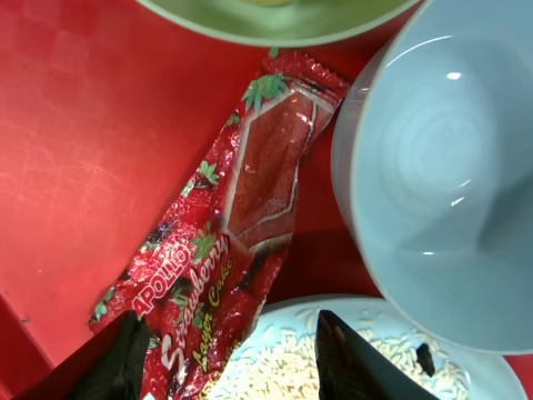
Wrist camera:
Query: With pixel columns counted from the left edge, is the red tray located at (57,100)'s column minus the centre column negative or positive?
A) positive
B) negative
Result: B
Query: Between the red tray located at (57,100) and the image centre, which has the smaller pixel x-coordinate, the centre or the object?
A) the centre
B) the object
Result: B
